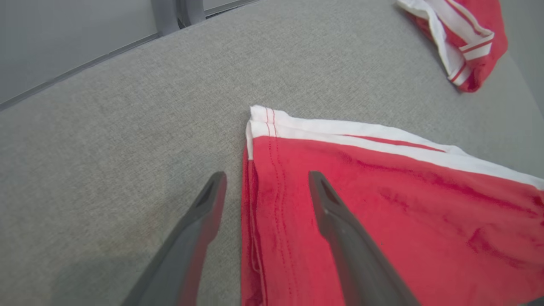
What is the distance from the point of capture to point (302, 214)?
0.139 m

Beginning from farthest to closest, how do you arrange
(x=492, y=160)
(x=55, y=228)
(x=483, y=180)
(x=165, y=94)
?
(x=492, y=160) → (x=483, y=180) → (x=165, y=94) → (x=55, y=228)

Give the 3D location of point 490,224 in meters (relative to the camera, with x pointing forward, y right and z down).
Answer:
(0.169, 0.185, 0.064)

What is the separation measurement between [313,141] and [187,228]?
10.6 centimetres

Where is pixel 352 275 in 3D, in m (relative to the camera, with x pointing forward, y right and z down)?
(0.060, 0.024, 0.037)

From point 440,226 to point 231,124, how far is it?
18.2cm

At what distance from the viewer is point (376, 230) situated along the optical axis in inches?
5.93

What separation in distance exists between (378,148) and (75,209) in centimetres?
20.4

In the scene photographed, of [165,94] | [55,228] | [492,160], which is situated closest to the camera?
[55,228]

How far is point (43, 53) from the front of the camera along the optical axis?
31.4 cm

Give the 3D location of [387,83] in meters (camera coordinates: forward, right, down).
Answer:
(0.215, 0.120, -0.067)

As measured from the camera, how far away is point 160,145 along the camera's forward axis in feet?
0.449

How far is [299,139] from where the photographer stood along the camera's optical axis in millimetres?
153

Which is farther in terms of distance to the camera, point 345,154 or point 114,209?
point 345,154

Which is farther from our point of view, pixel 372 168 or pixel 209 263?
pixel 372 168

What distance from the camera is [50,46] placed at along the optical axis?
0.313 metres

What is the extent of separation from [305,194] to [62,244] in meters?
0.143

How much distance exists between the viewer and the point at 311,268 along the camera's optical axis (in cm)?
12.9

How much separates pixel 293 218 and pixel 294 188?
0.75 inches

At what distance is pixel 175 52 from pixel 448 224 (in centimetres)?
25.6

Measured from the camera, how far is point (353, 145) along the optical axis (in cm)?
16.1

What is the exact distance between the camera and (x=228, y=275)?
12.8cm

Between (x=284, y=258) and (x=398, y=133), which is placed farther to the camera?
(x=398, y=133)
